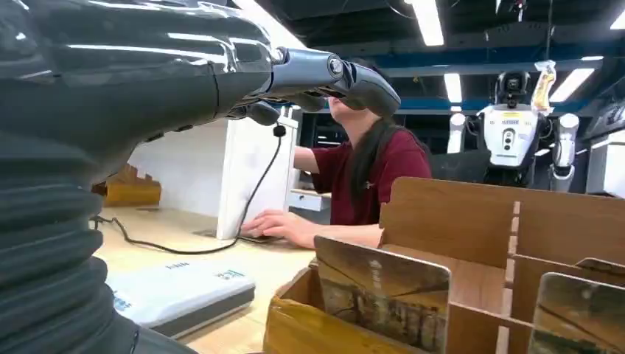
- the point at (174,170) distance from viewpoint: 0.890 m
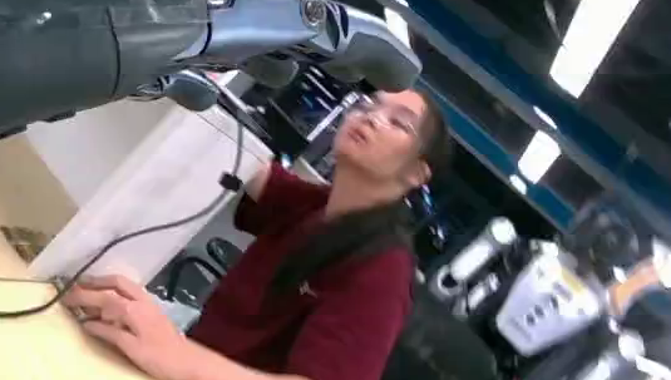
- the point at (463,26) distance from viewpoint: 3.847 m
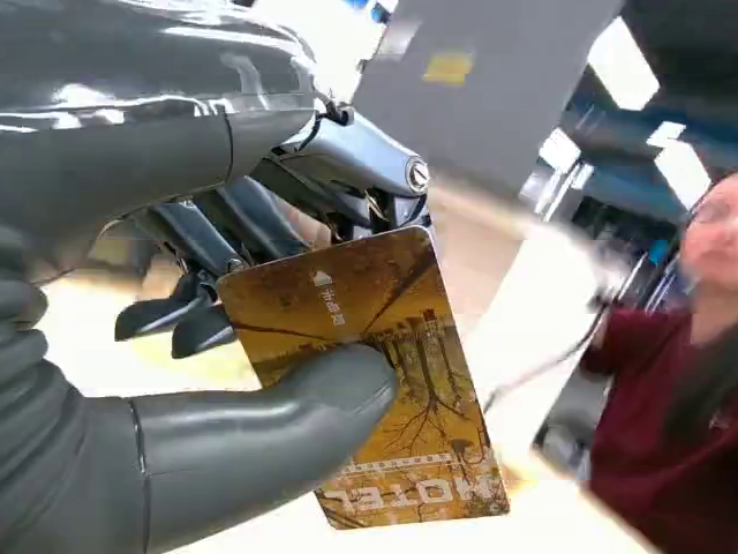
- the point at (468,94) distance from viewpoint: 0.567 m
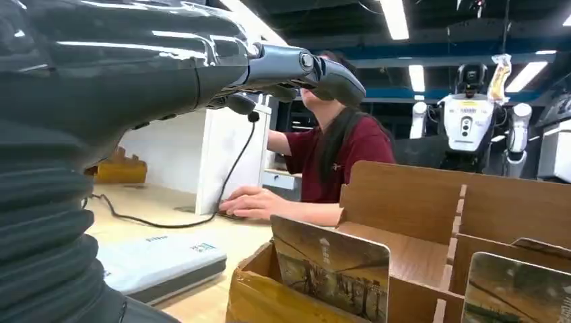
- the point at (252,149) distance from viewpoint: 0.670 m
